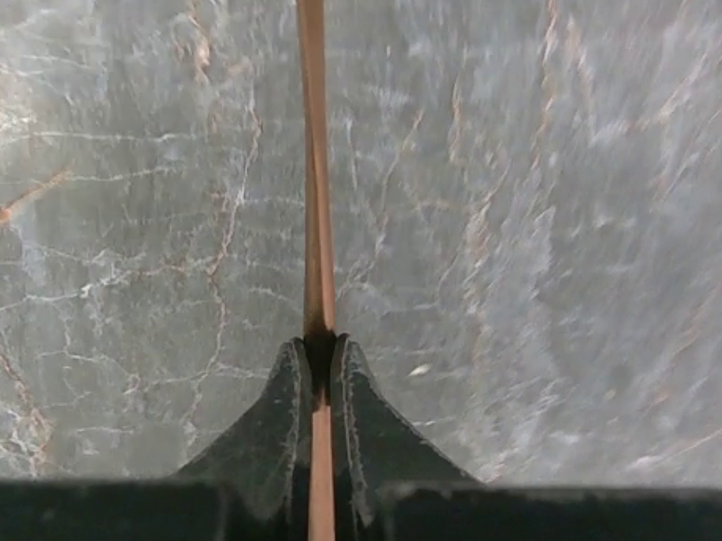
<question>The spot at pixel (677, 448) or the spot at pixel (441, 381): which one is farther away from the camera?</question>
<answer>The spot at pixel (677, 448)</answer>
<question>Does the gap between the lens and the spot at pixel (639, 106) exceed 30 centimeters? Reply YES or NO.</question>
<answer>NO</answer>
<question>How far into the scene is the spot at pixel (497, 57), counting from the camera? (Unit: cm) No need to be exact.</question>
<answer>17 centimeters</answer>
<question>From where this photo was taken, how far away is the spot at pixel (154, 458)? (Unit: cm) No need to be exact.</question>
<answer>19 centimeters</answer>
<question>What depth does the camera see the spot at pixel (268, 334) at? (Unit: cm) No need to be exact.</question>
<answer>18 centimeters</answer>
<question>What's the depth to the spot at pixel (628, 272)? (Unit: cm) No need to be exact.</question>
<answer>22 centimeters</answer>
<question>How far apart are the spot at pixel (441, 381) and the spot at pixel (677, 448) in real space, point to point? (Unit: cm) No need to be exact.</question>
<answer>11 centimeters</answer>
